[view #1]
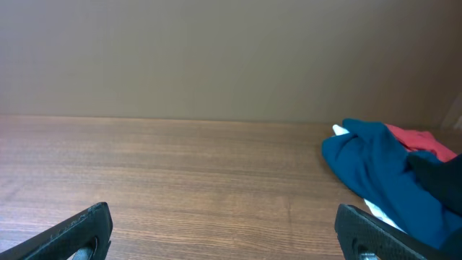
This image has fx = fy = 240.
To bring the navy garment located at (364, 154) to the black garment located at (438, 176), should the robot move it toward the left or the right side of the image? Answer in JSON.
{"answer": "right"}

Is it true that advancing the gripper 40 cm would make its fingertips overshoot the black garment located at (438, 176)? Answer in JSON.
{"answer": true}

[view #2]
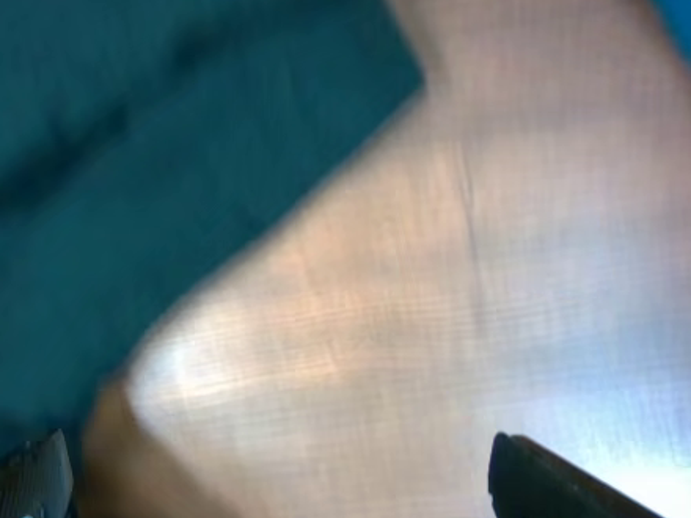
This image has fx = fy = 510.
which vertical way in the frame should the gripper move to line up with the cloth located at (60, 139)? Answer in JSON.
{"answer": "up"}

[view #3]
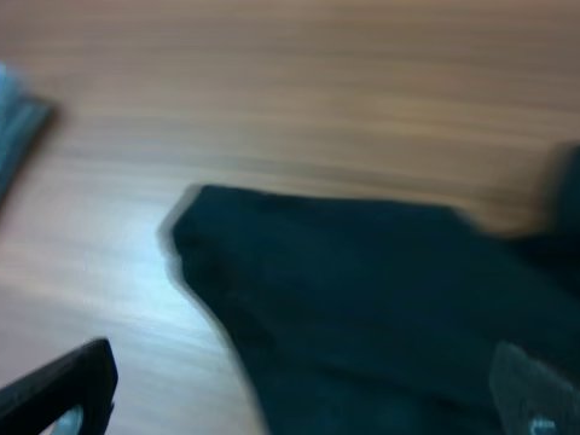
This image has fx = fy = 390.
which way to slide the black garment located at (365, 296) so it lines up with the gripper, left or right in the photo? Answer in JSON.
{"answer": "left"}

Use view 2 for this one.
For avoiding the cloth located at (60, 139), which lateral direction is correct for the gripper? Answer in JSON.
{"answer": "right"}

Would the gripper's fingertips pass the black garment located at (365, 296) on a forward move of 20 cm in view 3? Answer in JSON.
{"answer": true}

